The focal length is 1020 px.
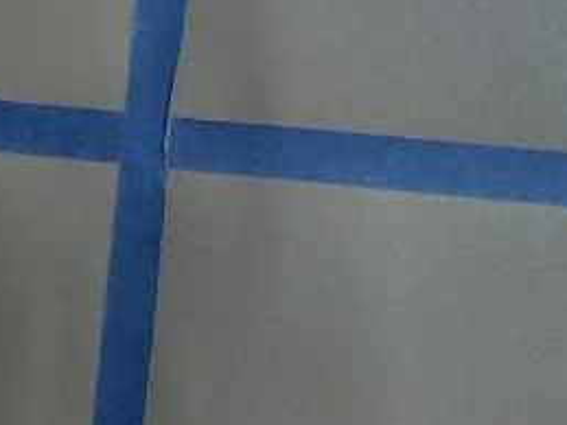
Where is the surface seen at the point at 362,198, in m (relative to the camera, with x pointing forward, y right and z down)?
(0.188, 0.014, -0.003)

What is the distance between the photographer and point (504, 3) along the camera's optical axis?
0.189 meters

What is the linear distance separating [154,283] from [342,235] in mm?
36

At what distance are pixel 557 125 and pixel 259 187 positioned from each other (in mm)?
55

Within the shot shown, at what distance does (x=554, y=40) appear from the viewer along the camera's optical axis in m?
0.189

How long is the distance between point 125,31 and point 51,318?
0.055 meters

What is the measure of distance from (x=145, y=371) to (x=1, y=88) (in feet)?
0.196

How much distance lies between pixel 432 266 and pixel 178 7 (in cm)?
6.7

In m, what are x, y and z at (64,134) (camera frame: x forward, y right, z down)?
(0.191, -0.041, -0.015)

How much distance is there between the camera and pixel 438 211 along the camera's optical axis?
0.615 feet

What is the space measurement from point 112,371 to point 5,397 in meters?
0.021

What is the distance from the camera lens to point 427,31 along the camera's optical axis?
0.190m

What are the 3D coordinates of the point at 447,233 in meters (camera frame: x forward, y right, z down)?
(0.187, 0.030, 0.004)

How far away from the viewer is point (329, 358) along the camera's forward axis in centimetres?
18.6

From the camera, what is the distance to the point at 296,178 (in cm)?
18.9

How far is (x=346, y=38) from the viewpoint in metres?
0.190

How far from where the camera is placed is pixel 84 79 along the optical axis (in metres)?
0.192

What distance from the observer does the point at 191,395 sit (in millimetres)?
187
